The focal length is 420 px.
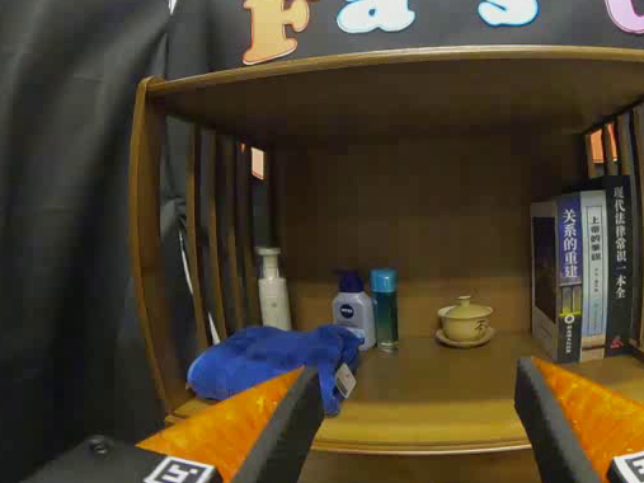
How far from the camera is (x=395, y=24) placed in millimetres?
1046

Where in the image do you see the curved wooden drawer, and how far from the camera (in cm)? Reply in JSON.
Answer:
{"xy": [429, 481], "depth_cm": 32.7}

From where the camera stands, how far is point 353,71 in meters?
0.348

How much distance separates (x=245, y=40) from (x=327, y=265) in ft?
3.144

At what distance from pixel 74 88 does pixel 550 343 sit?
4.052 feet

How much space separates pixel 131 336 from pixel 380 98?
1.008 metres

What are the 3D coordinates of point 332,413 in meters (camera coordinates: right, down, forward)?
(0.001, 0.208, 0.407)

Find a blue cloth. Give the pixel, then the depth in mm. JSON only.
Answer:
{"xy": [271, 360], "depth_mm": 453}

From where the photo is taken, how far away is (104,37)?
989mm

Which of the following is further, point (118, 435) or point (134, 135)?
point (118, 435)

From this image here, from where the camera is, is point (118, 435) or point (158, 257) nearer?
point (158, 257)

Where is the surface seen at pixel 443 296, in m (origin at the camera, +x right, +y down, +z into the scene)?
(0.199, 0.109, 0.667)

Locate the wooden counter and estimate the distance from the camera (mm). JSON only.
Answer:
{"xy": [435, 401], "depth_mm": 424}

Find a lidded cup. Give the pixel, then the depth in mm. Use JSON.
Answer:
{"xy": [468, 319], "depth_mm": 567}

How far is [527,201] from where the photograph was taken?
2.028 ft

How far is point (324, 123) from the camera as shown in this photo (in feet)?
1.772

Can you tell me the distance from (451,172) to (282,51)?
815 millimetres

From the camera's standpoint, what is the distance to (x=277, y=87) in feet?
1.277

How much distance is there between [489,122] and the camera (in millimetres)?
523

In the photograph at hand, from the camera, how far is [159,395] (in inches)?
15.72

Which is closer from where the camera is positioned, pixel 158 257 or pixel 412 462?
pixel 412 462
